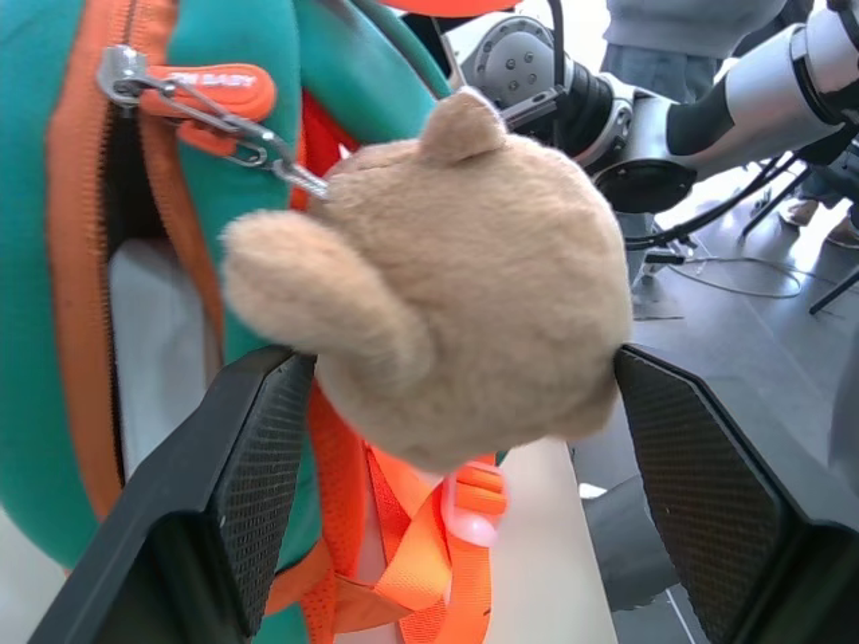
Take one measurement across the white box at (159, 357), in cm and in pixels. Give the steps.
Physical size ≈ 2.0 cm
Edges: (116, 361), (214, 353)
Apparent size = √((214 − 116)² + (361 − 353)²) = 98 px
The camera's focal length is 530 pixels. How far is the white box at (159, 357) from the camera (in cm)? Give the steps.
Distance from the camera = focal length × physical size ÷ apparent size = 530 × 2.0 ÷ 98 = 10.8 cm
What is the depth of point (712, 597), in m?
0.071
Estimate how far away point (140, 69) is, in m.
0.098
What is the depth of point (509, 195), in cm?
10.4
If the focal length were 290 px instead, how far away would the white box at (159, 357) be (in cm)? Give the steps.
Distance from the camera = focal length × physical size ÷ apparent size = 290 × 2.0 ÷ 98 = 5.9 cm
